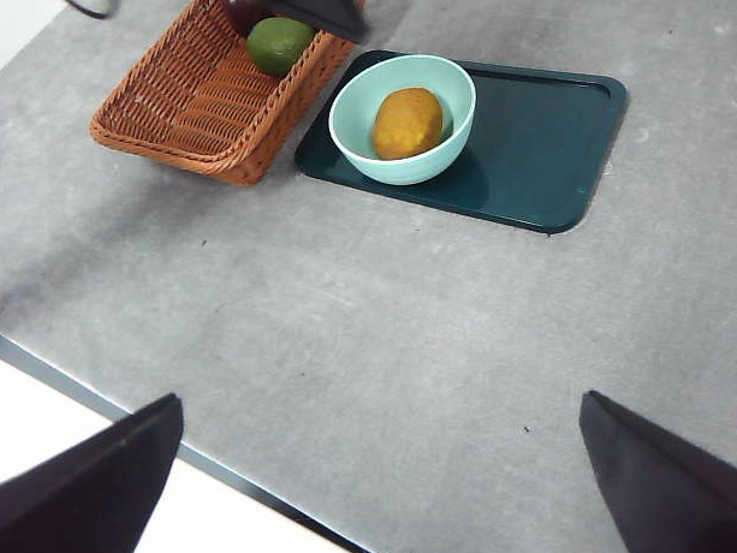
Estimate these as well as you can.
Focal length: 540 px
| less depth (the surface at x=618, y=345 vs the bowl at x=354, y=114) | The surface at x=618, y=345. |
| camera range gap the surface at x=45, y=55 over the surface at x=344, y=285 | 0.304 m. |
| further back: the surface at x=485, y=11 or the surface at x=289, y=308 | The surface at x=485, y=11. |
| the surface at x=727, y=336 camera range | 0.342 m. |
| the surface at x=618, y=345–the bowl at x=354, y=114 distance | 0.283 m. |
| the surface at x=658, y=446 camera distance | 0.093 m. |
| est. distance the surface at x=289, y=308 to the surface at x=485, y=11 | 0.370 m. |
